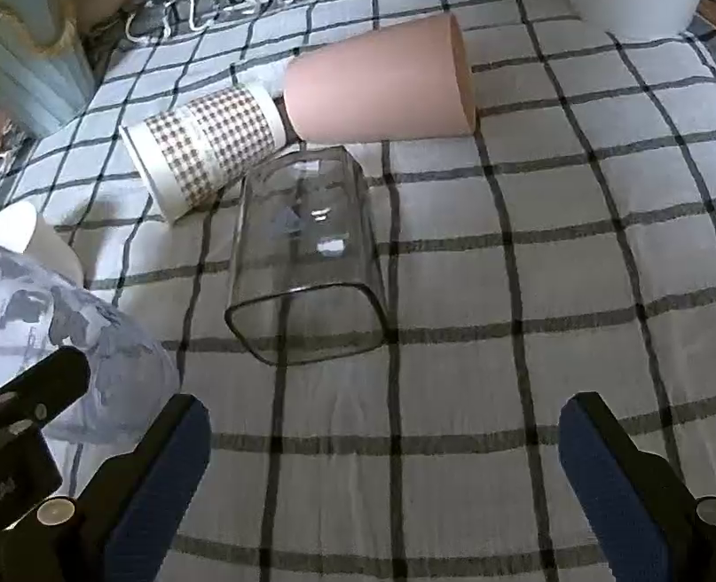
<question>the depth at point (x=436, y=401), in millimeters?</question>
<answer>235 millimeters, roughly.</answer>
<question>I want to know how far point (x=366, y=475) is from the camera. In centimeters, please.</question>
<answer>Roughly 22.4 centimeters.</answer>
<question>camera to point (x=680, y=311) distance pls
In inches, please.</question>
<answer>Its depth is about 8.7 inches.</answer>
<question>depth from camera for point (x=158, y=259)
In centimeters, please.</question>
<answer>That's 32.9 centimeters.</answer>
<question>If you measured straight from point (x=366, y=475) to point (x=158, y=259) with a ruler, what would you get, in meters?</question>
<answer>roughly 0.194 meters</answer>
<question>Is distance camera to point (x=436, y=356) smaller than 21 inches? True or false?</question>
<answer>true</answer>
